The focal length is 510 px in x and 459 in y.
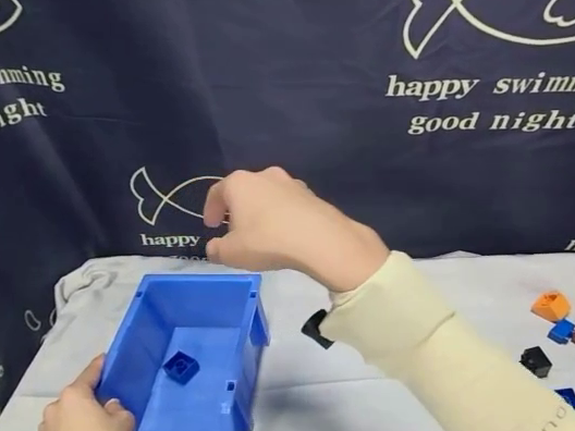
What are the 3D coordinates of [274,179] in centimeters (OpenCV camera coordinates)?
(-0.9, -2.8, 37.6)

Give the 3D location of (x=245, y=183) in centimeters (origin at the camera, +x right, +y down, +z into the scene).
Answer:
(-2.9, -2.4, 36.9)

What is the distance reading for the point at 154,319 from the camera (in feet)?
2.165

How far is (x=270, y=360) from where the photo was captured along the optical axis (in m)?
0.652

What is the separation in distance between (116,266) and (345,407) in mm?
453

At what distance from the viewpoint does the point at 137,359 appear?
0.617 m

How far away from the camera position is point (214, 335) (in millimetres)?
670

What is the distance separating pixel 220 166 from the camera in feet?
2.180

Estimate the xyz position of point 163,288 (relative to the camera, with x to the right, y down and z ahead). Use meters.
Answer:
(-0.162, 0.107, 0.672)

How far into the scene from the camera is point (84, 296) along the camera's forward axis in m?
0.780

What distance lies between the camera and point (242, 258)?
0.351m

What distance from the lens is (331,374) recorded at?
0.608m

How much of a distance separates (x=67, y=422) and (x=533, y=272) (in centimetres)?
58.6

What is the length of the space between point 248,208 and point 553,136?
0.404m

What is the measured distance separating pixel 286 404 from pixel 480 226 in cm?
38.9

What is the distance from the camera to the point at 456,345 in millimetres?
303

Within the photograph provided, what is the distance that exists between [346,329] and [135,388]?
0.381 metres
